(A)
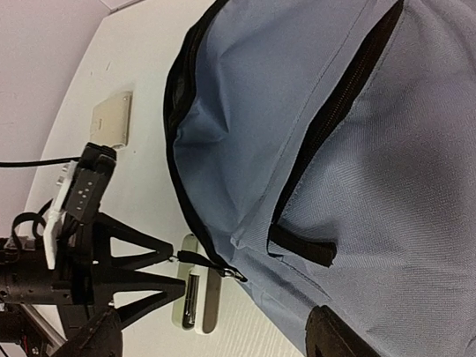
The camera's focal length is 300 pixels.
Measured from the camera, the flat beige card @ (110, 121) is 18.2 in away.
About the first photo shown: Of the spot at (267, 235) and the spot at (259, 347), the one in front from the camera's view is the spot at (267, 235).
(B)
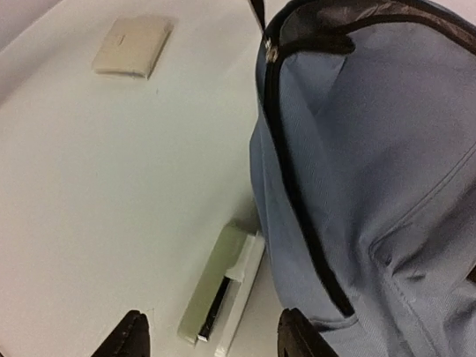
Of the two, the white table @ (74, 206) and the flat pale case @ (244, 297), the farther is the white table.
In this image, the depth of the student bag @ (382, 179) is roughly 7.2 in.
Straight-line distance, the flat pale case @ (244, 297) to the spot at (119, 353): 6.4 in.
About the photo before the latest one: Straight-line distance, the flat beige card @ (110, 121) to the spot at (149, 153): 4.3 in.
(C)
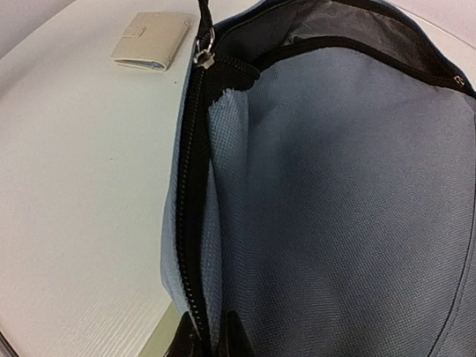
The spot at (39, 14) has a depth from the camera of 16.8 in.
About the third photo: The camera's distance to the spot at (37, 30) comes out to 16.5 in.
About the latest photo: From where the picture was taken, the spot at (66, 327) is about 8.4 in away.
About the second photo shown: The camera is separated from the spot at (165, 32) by 14.4 in.
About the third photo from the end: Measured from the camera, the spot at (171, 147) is 11.9 in away.
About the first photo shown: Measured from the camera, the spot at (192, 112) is 11.1 in away.
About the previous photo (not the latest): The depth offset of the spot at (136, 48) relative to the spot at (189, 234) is 3.2 in.
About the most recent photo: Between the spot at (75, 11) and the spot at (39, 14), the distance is 3.3 in.
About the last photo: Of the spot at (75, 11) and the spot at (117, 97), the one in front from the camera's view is the spot at (117, 97).
